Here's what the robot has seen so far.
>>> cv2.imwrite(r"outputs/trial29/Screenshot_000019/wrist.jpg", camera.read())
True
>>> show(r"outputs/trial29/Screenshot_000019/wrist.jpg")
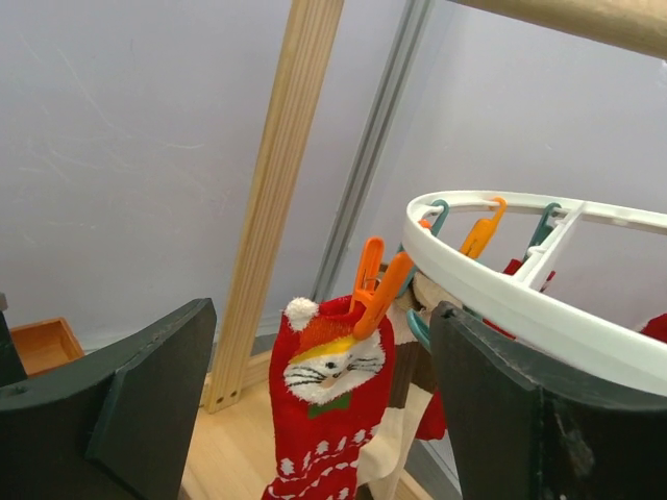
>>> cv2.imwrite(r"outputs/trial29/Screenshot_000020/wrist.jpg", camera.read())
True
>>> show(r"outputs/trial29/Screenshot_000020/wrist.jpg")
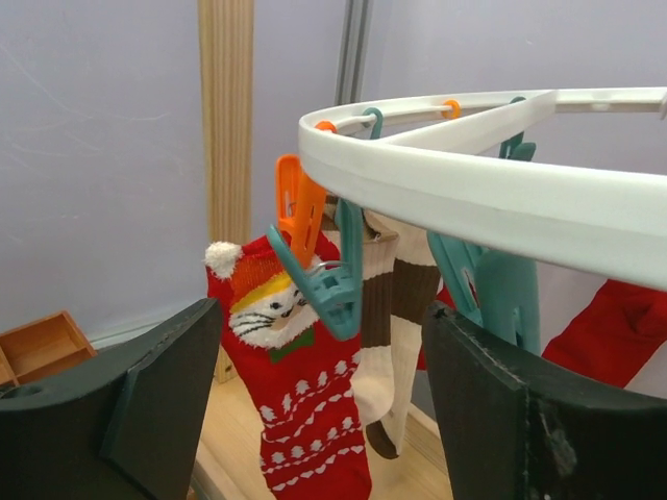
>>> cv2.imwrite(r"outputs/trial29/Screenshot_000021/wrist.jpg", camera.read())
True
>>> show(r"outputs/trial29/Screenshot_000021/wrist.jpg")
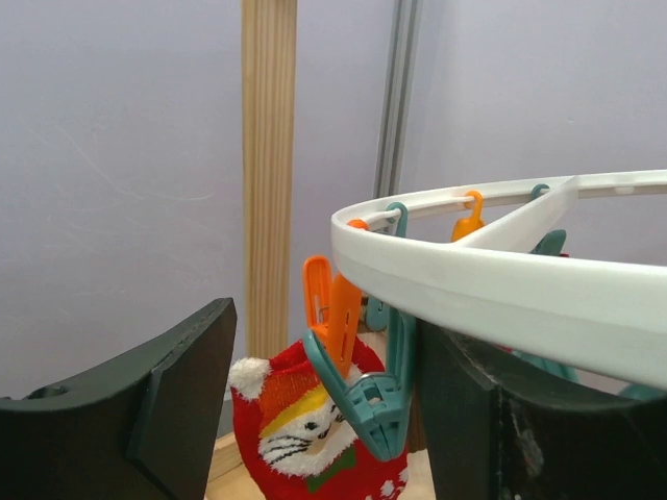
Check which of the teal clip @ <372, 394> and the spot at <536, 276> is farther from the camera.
teal clip @ <372, 394>
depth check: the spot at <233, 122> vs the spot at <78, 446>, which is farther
spot at <233, 122>
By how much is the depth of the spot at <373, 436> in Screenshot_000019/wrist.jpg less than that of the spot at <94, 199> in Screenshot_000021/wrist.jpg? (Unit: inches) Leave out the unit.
9.7
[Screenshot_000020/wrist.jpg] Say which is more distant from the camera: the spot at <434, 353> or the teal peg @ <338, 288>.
teal peg @ <338, 288>
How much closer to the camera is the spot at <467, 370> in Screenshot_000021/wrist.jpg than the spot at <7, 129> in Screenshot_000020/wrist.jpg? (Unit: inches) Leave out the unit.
17.0
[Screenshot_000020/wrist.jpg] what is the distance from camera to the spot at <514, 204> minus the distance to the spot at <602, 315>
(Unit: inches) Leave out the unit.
-10.9
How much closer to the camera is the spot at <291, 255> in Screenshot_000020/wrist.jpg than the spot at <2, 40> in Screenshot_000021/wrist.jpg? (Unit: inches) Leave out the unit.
10.1
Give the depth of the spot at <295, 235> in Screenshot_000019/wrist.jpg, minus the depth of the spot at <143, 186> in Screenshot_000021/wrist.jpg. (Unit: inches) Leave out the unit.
8.5
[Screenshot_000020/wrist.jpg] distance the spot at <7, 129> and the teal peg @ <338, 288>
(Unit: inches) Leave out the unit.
20.0
